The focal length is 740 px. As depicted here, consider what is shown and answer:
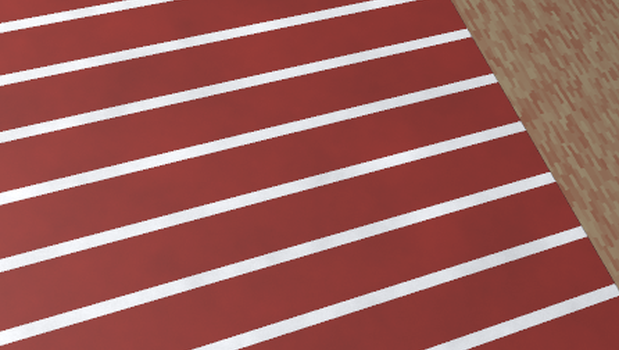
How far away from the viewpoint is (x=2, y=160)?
0.439 meters

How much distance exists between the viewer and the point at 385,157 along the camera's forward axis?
18.81 inches

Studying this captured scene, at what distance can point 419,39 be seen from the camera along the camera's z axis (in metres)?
0.533

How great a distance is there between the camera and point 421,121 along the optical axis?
49.6cm

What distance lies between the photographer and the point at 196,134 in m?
0.467

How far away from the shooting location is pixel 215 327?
15.92 inches

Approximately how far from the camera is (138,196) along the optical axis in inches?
17.28
